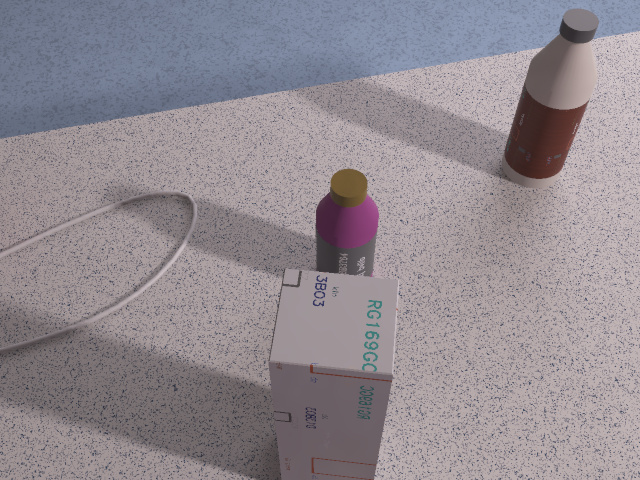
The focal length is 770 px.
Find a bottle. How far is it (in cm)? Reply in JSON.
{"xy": [552, 103], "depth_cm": 69.2}
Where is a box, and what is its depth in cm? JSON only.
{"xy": [332, 373], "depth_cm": 43.2}
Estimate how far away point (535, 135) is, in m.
0.729
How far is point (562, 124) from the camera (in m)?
0.710
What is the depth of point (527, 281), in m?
0.719
